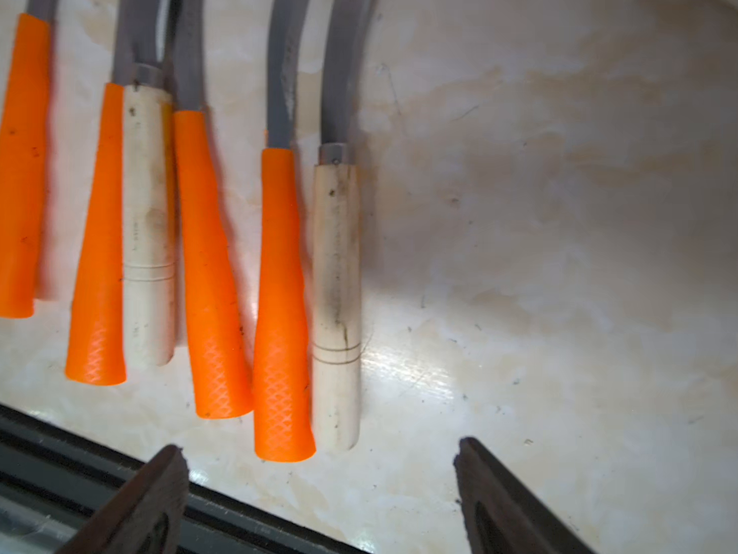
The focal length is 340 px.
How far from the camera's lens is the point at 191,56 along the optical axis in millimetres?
152

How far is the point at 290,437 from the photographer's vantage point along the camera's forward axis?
0.168 m

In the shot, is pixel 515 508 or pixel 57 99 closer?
pixel 515 508

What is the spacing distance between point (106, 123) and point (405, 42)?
0.149m

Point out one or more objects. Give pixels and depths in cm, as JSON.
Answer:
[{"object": "wooden handle", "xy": [335, 293], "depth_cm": 15.6}, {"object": "black rail", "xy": [59, 438], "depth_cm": 19.3}, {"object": "orange handle", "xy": [282, 303], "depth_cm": 16.5}]

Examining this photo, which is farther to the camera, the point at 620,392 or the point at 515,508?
the point at 620,392

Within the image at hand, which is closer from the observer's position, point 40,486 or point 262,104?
point 262,104

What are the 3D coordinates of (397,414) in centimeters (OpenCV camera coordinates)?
(1.4, 6.9, 18.7)

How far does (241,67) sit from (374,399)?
17.1cm

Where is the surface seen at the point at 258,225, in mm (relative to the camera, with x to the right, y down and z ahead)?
(-59, -25, 170)

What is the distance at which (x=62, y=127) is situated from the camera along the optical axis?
0.160 metres

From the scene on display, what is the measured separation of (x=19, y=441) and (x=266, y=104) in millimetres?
260

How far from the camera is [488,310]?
176mm

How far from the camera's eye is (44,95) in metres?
0.151

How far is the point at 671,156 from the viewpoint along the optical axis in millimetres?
162

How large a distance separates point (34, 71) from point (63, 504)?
250mm

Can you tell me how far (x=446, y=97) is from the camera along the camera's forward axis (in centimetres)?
15.8

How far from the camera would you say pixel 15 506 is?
0.658 feet
